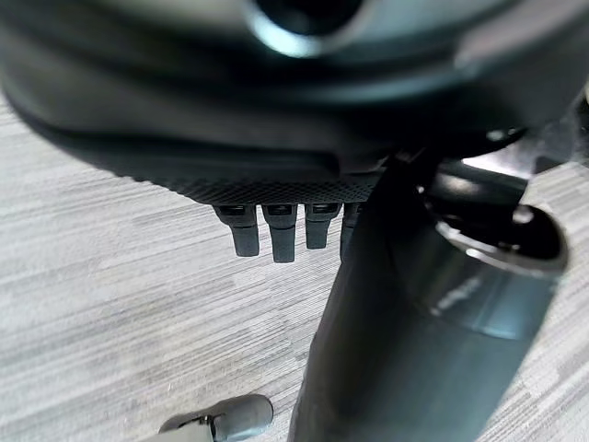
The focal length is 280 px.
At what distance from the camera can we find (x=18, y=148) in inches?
22.96

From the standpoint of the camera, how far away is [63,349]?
493 mm

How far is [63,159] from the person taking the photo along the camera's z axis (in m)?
0.594

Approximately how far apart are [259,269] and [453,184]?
568 millimetres

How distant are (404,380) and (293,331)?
0.543m

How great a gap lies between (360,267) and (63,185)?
73.7 cm

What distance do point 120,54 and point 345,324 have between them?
6.9 cm

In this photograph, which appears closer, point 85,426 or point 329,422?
point 329,422

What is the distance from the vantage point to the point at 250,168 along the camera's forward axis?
0.211ft

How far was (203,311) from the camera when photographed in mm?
556

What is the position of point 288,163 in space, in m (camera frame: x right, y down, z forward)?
(-0.004, -0.016, 0.064)

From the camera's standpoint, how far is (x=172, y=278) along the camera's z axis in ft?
1.850

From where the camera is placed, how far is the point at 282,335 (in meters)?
0.569

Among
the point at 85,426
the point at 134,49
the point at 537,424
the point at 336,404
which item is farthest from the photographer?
the point at 537,424

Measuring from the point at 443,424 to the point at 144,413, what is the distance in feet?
1.955

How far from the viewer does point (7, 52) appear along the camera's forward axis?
4.0cm

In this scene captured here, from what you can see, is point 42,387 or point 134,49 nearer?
point 134,49

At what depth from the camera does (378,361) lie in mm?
64

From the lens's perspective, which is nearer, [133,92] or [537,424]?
[133,92]

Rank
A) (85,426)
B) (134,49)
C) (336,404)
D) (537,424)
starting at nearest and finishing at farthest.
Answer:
(134,49)
(336,404)
(85,426)
(537,424)

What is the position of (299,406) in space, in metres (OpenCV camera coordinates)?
(-0.003, 0.060, 0.097)

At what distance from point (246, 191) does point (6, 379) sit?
2.206 ft

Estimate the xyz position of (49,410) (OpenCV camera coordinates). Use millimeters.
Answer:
(-436, 297, 463)
